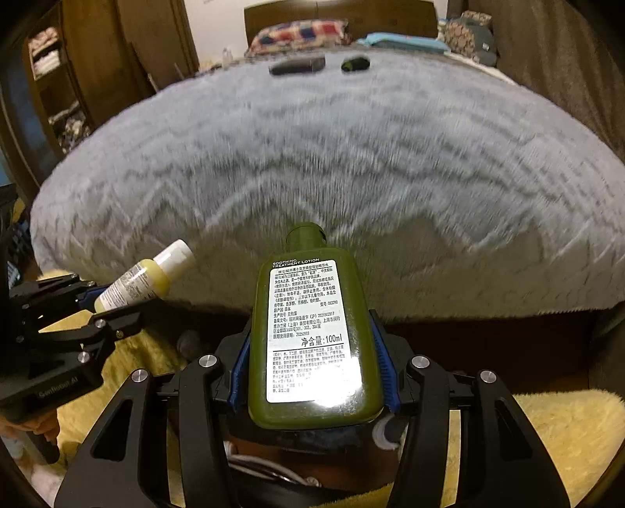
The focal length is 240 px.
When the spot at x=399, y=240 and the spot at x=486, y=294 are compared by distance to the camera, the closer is the spot at x=399, y=240.
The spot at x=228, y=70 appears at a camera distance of 56 centimetres.
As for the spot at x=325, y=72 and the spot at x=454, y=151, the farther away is the spot at x=325, y=72.
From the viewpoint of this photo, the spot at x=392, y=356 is 8 centimetres away.
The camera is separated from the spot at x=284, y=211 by 15 centimetres.
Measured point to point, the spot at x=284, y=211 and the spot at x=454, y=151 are 12 centimetres apart.
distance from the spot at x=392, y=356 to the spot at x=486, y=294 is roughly 16 centimetres
